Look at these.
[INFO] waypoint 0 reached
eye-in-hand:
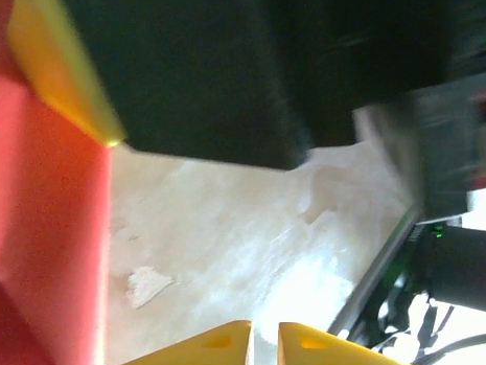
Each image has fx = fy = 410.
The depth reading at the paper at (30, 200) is ten centimetres.
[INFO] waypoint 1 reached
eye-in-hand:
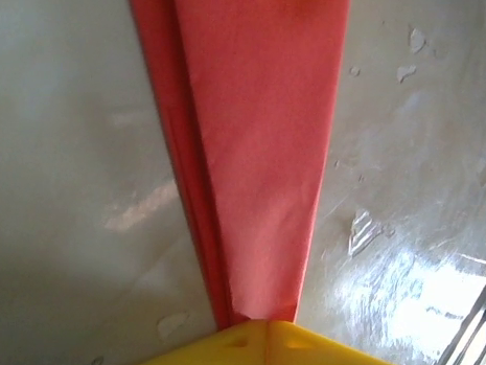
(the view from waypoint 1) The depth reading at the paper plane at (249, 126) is eight centimetres.
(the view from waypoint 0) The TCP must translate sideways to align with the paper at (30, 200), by six centimetres to the left.
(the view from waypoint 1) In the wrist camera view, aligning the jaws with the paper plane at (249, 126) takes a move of zero centimetres to the left and five centimetres up.
